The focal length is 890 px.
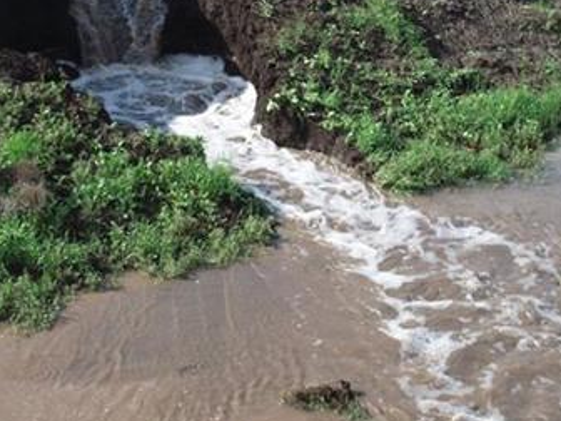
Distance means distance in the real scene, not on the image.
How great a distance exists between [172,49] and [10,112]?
462 cm

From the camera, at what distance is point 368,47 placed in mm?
13217

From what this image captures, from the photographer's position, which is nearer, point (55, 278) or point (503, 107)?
point (55, 278)

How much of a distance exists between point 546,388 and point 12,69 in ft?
24.5

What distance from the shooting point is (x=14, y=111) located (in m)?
10.6

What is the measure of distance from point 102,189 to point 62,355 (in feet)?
7.83

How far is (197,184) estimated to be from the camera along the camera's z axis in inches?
390

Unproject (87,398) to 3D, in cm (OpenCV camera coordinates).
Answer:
(-158, 154, 726)

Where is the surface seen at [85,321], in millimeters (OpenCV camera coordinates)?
(-1802, 1032, 8200)

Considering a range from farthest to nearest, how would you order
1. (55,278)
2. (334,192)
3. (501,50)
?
(501,50) > (334,192) > (55,278)

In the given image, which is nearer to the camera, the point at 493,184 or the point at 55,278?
the point at 55,278

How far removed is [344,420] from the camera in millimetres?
7175

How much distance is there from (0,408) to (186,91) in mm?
7257

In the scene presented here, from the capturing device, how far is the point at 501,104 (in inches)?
481

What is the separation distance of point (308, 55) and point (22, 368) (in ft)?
22.5

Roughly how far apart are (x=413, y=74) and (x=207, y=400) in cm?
704

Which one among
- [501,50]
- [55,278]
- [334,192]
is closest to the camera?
[55,278]

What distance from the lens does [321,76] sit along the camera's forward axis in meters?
12.5

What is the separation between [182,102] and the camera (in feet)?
42.8

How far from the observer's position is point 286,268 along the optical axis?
920cm

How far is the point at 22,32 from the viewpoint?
13.1 m

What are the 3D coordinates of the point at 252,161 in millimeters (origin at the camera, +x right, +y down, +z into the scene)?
(-354, -631, 11421)

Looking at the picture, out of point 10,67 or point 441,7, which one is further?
point 441,7
